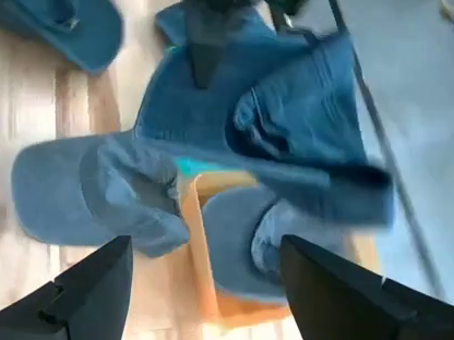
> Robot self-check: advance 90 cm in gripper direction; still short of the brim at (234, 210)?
no
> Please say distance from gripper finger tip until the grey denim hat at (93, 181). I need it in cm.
around 31.2 cm
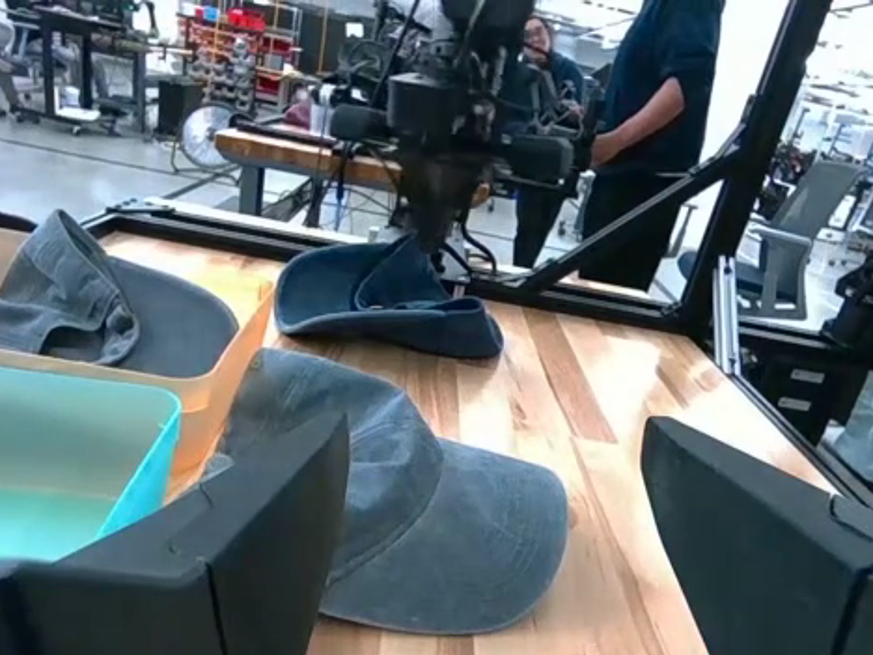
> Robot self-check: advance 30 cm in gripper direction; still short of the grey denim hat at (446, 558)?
no
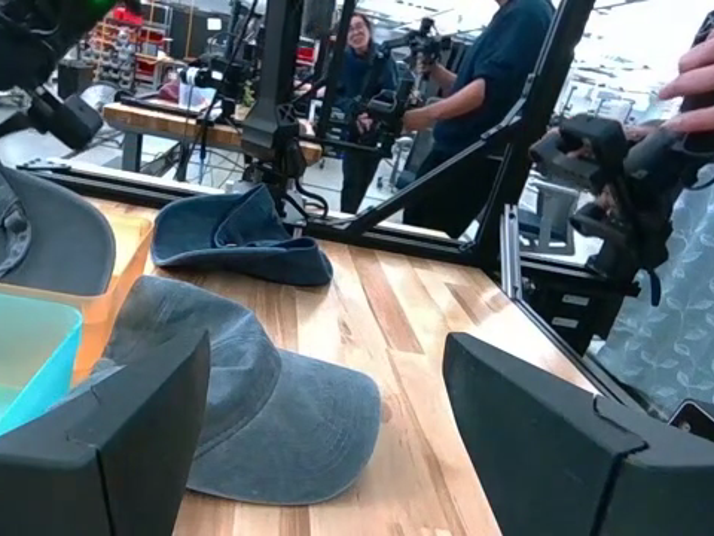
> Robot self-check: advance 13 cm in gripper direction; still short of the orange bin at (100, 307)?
yes
